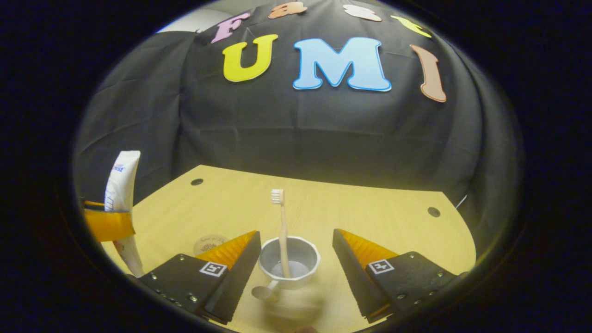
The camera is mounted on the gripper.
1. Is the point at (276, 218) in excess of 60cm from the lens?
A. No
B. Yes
A
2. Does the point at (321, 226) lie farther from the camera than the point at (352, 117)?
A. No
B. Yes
A
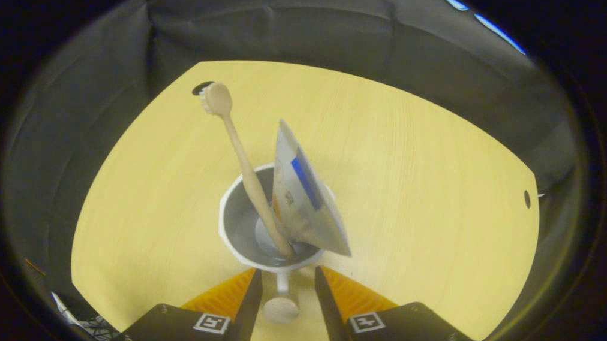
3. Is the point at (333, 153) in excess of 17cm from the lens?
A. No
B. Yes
B
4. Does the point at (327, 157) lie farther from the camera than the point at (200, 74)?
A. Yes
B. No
B
